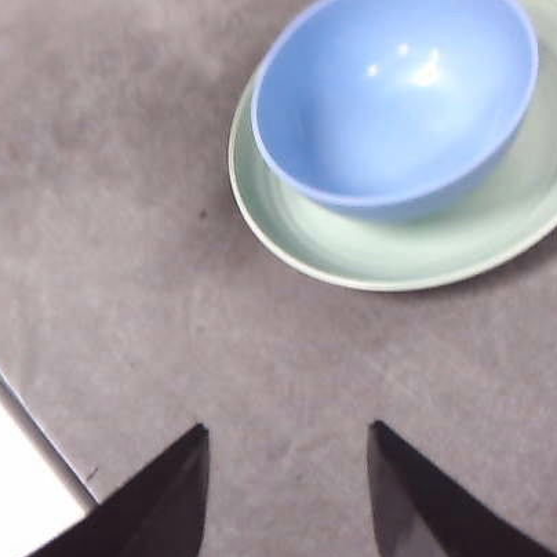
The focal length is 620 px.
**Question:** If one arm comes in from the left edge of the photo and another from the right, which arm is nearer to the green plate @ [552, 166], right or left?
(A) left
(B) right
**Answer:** B

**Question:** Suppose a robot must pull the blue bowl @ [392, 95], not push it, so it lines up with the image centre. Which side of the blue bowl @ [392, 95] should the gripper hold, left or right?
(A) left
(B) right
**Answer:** A

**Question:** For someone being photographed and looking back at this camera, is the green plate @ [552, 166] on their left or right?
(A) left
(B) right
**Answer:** A

